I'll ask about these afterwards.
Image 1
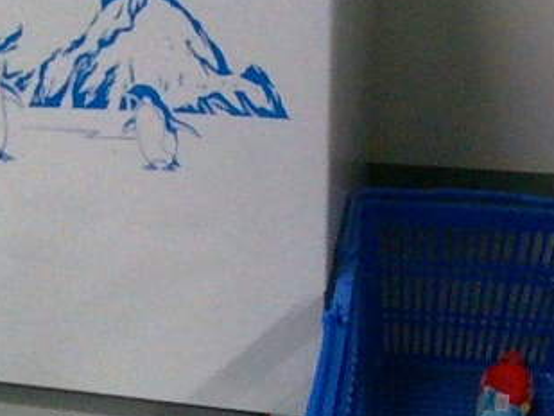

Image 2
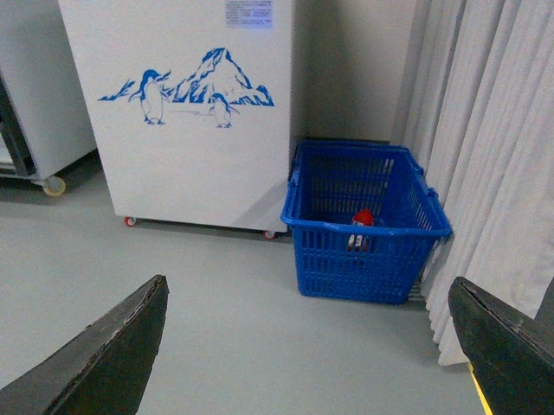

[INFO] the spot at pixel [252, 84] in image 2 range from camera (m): 0.77
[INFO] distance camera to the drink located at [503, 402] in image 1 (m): 0.79
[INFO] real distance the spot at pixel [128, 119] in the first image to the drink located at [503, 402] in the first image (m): 0.51
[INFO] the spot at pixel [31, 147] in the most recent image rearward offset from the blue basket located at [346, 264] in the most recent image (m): 0.23
